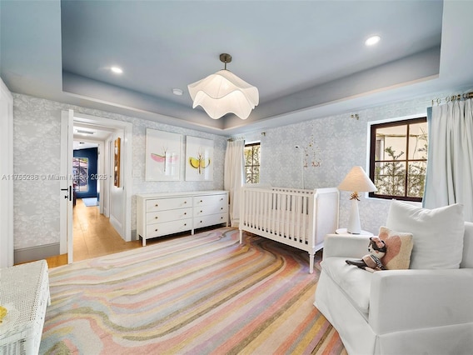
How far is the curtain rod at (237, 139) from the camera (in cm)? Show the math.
Endpoints: (227, 139), (244, 139)
Physical size ≈ 37.7 cm
Size in the image = 244 - 227 = 17 px
Focal length ≈ 200 px
Depth = focal length · physical size / size in the image = 200 · 37.7 / 17 = 443.5 cm
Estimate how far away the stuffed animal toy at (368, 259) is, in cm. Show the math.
Endpoints: (345, 261), (382, 261)
Physical size ≈ 26.1 cm
Size in the image = 382 - 345 = 37 px
Depth = focal length · physical size / size in the image = 200 · 26.1 / 37 = 141.1 cm
